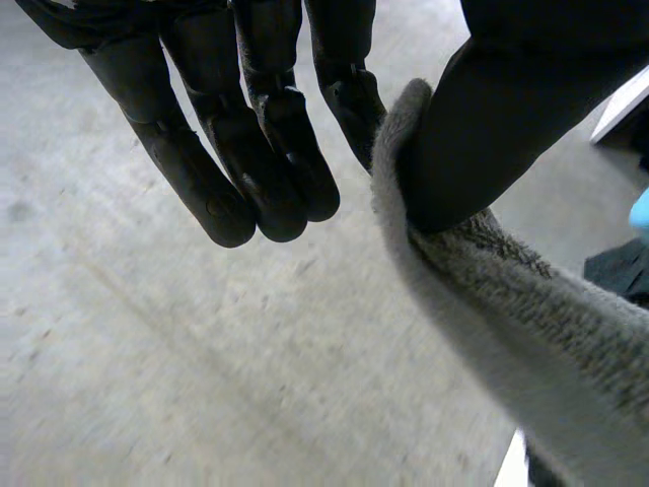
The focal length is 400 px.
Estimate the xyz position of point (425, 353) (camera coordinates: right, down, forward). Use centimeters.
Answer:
(22.0, 23.5, 87.5)

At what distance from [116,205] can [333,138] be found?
2.008ft

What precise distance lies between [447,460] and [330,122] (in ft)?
3.053

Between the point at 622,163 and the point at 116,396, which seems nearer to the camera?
the point at 116,396

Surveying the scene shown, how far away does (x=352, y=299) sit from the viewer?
89.4 cm

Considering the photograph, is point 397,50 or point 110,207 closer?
point 110,207

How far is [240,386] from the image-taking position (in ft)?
2.397

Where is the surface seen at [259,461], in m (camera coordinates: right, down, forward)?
(-0.113, 0.365, 0.674)

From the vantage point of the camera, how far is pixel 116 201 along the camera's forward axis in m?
0.863

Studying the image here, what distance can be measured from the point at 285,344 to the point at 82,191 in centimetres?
54.8

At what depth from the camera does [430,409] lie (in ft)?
2.656

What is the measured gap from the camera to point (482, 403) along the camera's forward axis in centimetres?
85.0

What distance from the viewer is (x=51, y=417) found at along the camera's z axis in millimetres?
627

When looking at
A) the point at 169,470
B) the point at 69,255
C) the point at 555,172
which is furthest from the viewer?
the point at 555,172

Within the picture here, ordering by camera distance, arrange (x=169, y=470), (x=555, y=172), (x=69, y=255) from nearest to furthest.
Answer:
1. (x=169, y=470)
2. (x=69, y=255)
3. (x=555, y=172)

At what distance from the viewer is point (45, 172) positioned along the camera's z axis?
0.852 meters

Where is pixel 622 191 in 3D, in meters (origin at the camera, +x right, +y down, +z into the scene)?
(0.965, -0.181, 1.283)

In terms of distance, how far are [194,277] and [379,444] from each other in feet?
1.604

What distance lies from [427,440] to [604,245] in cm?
80.4

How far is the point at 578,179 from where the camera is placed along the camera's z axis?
4.135 ft

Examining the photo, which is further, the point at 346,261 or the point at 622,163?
the point at 622,163

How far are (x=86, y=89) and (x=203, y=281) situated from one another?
62.2cm

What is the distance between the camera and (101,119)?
0.969 metres
